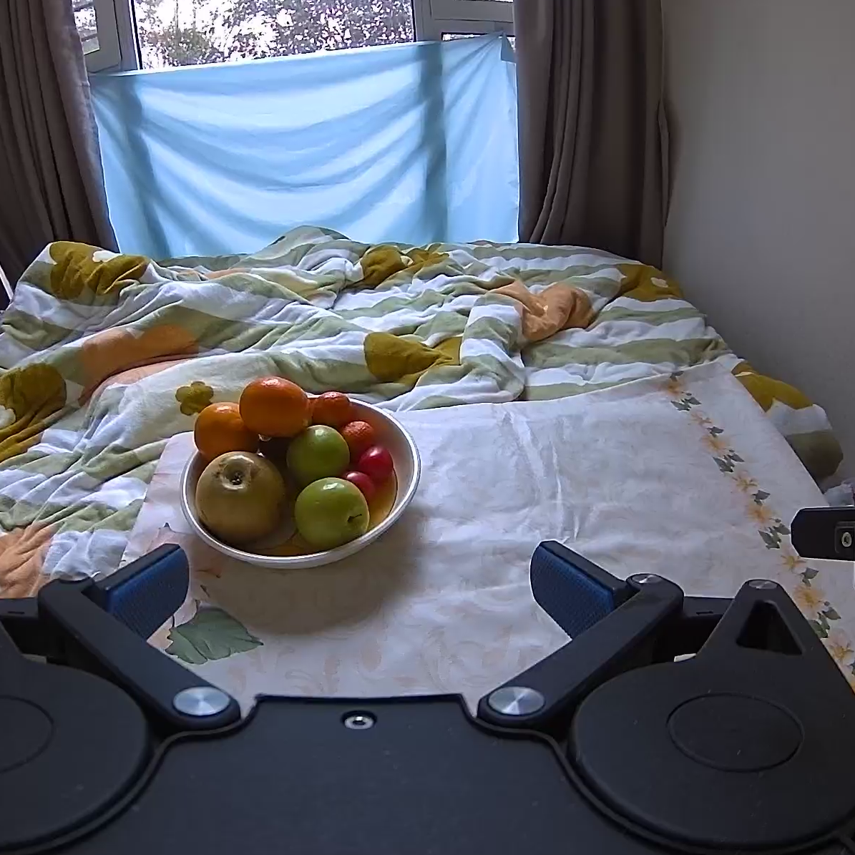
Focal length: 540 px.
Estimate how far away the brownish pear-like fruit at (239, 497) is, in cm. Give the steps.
Real span ≈ 7.0 cm
Edge pixels: (194, 497), (287, 497)
Span in the image = 287 - 194 = 93 px
Distance = focal length × real span / span in the image = 540 × 7.0 / 93 = 40.6 cm
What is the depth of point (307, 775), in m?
0.050
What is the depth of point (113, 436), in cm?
81.1
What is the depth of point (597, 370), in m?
0.899
